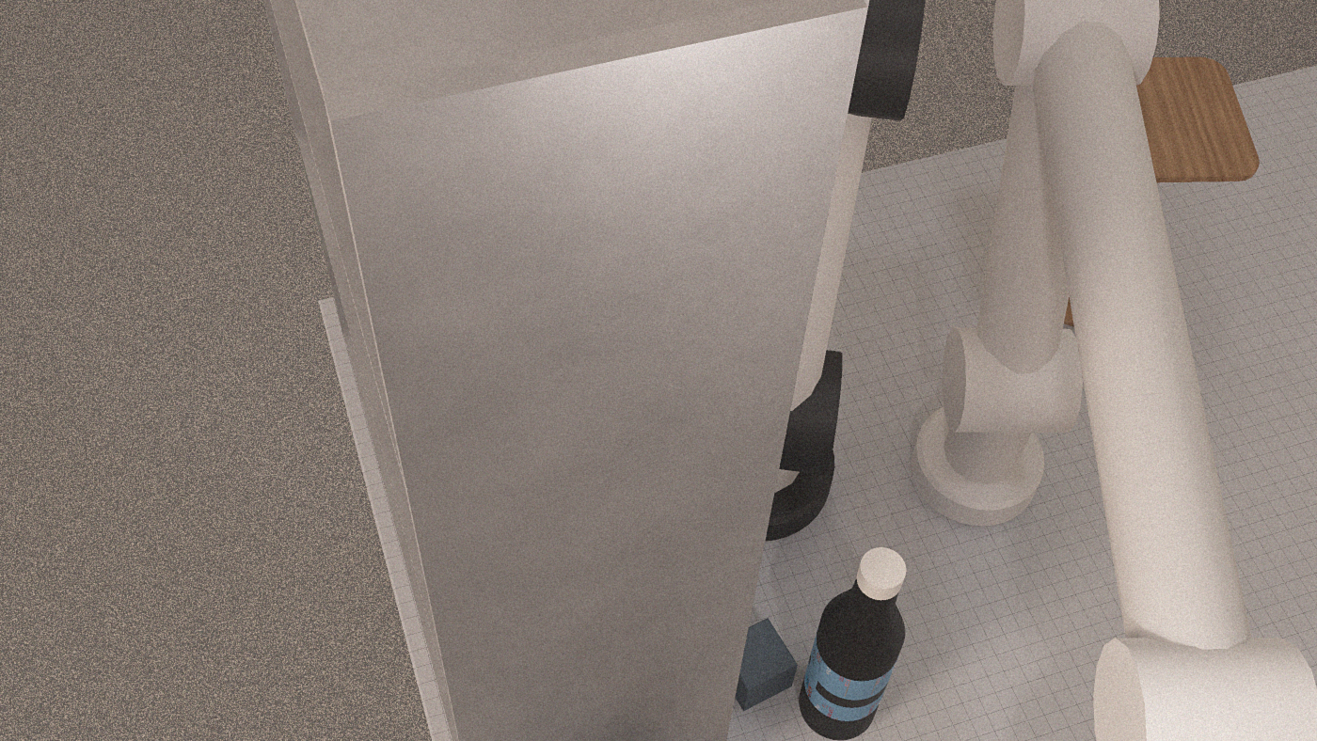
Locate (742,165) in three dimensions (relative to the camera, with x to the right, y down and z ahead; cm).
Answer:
(3.1, -7.5, 55.3)

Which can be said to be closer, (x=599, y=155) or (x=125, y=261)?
(x=599, y=155)

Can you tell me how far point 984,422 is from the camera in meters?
1.161

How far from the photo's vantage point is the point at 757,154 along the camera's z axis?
0.551 metres

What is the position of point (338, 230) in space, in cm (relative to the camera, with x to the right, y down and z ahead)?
(-16.2, -7.1, 77.0)

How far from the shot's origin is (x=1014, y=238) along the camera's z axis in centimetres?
109.5

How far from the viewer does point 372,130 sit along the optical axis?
479mm

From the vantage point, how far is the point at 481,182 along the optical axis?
0.515m

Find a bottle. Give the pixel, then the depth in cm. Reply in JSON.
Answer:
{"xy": [855, 650], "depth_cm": 104.3}

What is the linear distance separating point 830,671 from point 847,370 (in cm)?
35.7

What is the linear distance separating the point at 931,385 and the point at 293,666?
3.923 feet

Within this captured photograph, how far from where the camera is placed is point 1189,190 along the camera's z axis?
1496 mm

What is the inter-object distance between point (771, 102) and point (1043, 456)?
0.818 m

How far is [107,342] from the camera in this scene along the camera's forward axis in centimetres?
248.0

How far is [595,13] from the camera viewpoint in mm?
502

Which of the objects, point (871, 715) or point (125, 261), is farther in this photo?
point (125, 261)

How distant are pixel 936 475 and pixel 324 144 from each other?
647mm

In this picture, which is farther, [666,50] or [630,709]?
[630,709]
